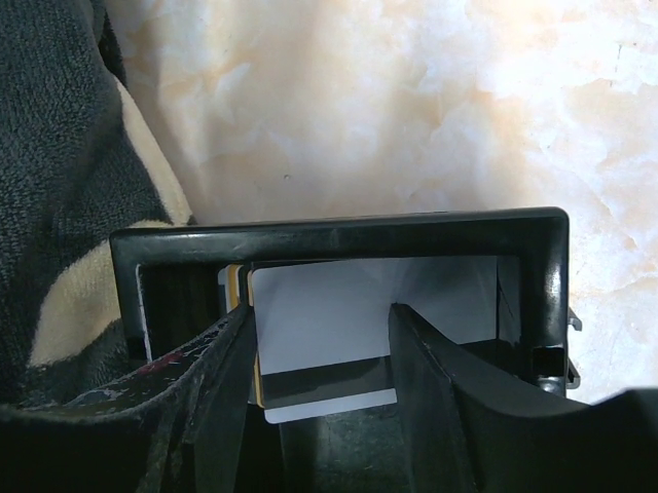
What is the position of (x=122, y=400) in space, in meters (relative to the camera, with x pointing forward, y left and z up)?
(0.072, 0.033, -0.025)

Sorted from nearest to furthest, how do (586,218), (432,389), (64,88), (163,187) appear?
(432,389), (64,88), (586,218), (163,187)

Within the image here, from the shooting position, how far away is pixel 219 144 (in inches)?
7.79

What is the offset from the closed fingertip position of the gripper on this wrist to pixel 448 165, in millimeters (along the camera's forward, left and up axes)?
(24, -48, 53)

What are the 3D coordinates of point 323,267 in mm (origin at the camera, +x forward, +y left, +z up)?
(141, 2, -7)

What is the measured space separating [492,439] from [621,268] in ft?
0.454

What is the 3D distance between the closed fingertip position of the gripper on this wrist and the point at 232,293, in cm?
3.1

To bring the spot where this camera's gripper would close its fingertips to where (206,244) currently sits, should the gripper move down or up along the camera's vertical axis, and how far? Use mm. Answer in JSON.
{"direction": "up", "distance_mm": 22}

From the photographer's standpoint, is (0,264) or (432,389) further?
(0,264)

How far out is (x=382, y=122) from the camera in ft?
0.581

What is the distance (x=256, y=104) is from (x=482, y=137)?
0.309 feet

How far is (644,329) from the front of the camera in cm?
16.3

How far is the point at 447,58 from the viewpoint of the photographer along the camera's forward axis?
167 mm

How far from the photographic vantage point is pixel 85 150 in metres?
0.143

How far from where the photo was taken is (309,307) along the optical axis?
0.472 ft

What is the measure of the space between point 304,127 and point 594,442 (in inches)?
6.48

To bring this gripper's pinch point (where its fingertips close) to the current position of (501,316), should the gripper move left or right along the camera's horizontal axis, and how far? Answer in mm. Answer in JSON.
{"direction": "right", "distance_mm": 56}

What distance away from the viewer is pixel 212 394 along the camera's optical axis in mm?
92

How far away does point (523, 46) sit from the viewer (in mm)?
159

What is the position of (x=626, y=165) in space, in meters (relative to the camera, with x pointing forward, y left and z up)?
(0.156, -0.107, 0.029)

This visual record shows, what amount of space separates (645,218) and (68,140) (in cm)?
19.6

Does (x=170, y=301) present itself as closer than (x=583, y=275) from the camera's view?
Yes

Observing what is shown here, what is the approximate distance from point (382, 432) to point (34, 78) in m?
0.186

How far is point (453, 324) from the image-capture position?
144 mm

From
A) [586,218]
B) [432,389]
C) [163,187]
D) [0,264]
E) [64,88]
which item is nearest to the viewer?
[432,389]

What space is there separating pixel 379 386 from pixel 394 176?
3.23 inches

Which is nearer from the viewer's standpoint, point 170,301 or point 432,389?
point 432,389
